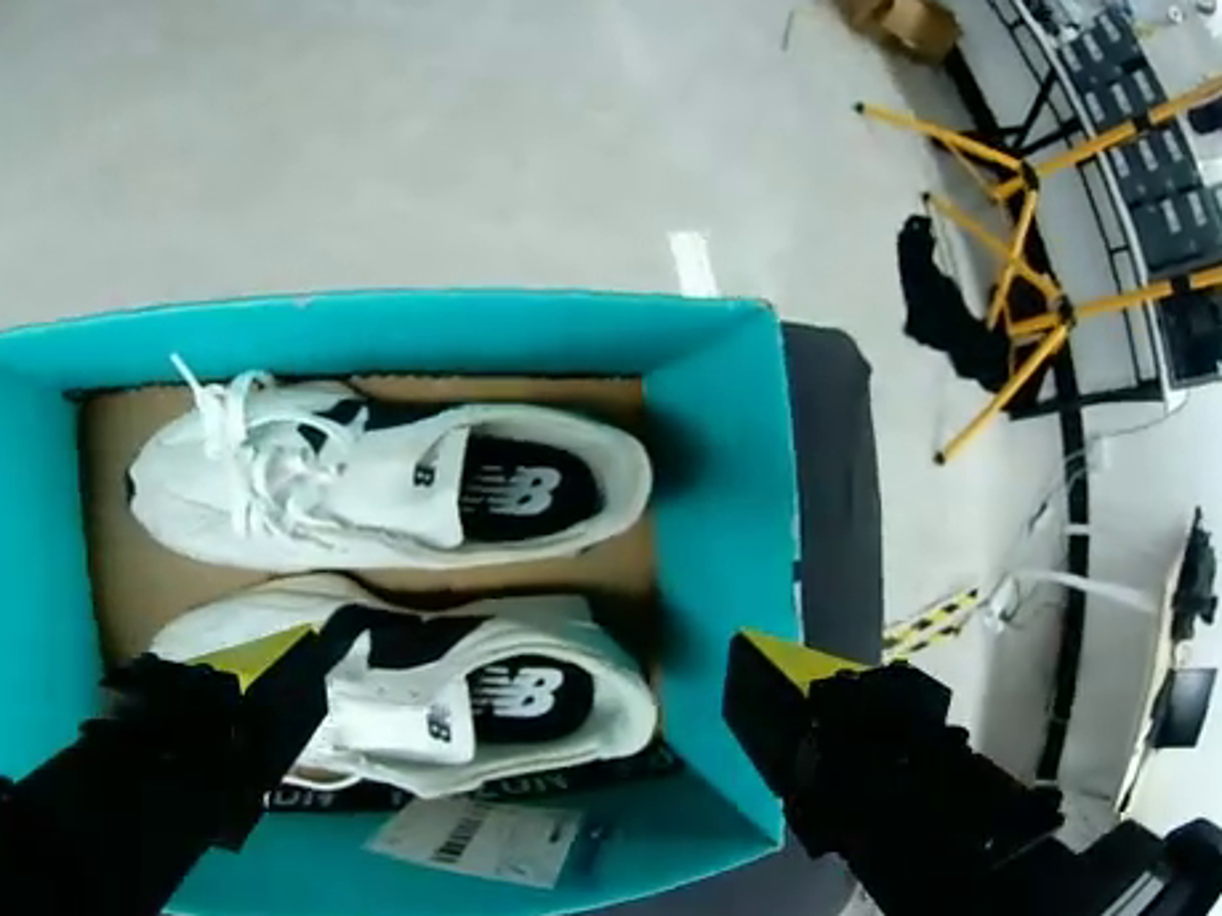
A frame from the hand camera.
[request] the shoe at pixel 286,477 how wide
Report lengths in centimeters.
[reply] About 8.1cm.
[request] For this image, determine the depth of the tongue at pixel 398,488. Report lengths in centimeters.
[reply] About 24.6cm.
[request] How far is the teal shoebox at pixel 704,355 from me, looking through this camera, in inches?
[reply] About 11.7in.
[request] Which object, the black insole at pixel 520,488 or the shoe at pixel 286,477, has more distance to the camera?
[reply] The black insole.
